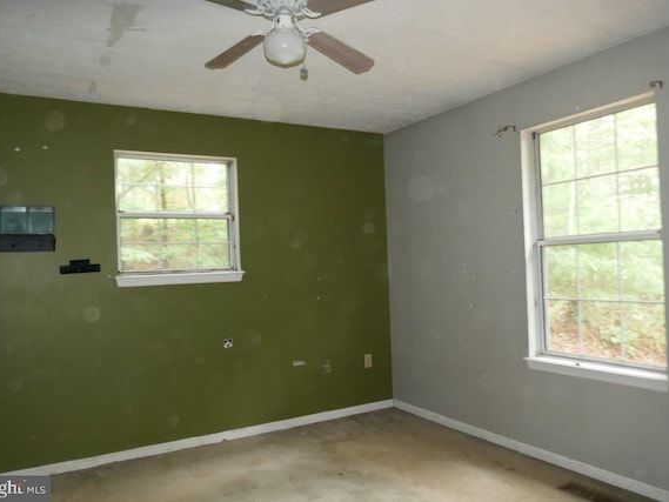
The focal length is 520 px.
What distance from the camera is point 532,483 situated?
10.2 feet

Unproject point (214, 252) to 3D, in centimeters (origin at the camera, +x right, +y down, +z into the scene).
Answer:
(-97, 1, 422)

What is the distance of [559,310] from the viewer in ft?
11.3

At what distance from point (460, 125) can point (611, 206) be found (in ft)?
4.60

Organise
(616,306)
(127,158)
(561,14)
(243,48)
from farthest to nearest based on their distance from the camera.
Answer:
(127,158) > (616,306) > (561,14) > (243,48)

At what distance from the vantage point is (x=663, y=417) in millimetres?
2761

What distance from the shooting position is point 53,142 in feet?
11.9

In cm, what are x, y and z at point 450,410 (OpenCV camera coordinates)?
(96, 131, 422)

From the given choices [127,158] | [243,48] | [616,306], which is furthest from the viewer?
[127,158]

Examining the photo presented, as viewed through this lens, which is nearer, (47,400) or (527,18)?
(527,18)

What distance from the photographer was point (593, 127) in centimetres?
319

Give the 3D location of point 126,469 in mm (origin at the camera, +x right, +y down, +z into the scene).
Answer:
(-1435, 1509, 3595)

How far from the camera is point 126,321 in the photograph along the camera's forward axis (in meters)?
3.83

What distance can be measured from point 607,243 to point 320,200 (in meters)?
2.38

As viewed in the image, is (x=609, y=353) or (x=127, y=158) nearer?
(x=609, y=353)

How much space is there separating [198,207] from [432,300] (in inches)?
82.3

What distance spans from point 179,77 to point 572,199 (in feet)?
8.67

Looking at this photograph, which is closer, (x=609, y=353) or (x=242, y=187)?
(x=609, y=353)

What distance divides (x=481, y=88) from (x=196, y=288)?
8.57 feet

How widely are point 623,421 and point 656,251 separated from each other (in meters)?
1.00

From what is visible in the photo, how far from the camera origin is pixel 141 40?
2730 millimetres

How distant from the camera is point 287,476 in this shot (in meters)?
3.39

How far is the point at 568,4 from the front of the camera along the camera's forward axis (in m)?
2.44
